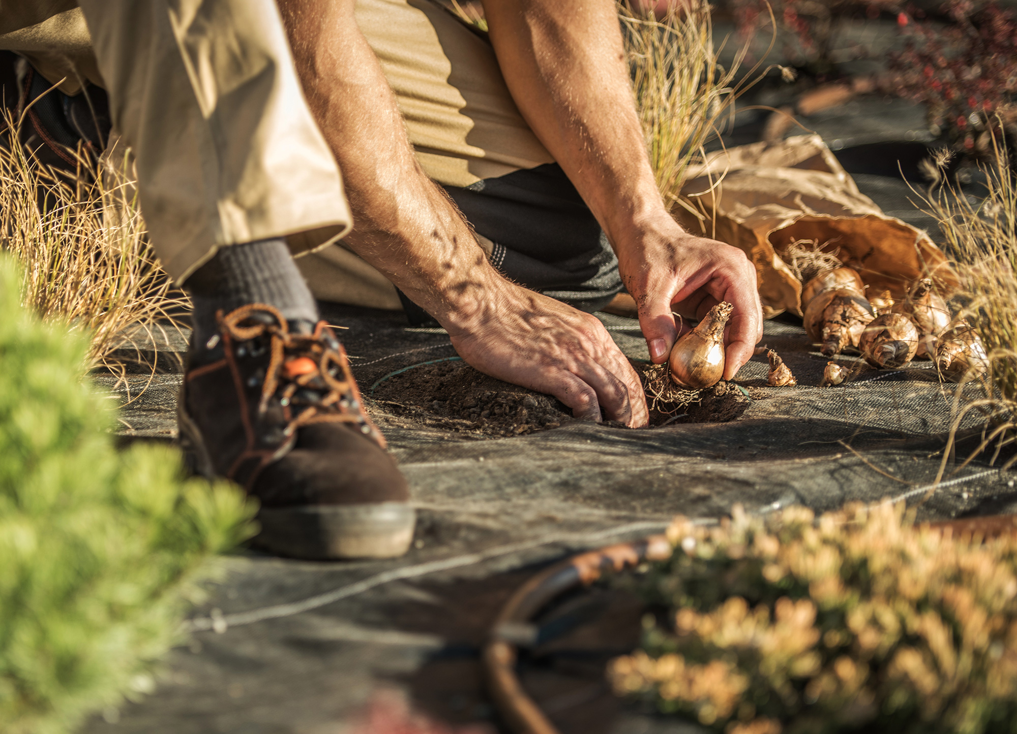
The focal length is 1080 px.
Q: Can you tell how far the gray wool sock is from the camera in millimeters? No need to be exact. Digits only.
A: 814
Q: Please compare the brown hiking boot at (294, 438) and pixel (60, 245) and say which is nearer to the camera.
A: brown hiking boot at (294, 438)
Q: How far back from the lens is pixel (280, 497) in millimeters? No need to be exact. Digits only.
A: 746
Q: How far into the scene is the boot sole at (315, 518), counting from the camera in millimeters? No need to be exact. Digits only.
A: 735
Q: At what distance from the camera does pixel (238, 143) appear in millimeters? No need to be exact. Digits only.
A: 797
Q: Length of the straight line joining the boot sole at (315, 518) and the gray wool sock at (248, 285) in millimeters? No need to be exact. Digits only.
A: 195
